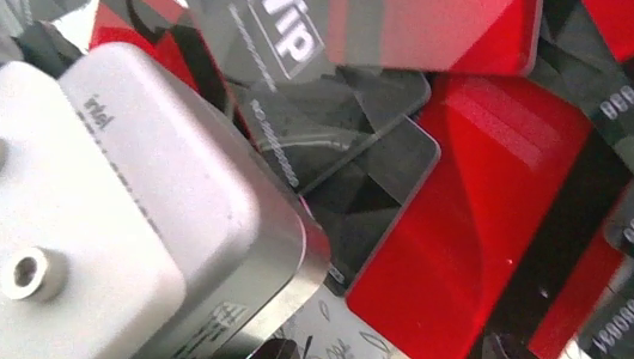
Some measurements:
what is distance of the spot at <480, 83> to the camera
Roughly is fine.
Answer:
approx. 11 centimetres
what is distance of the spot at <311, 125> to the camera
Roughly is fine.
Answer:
approx. 14 centimetres
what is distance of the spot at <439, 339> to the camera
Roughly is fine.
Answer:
approx. 12 centimetres
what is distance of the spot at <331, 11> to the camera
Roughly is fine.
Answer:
approx. 13 centimetres
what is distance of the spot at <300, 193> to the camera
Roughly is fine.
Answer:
approx. 15 centimetres
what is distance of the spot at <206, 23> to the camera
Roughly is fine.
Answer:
approx. 16 centimetres
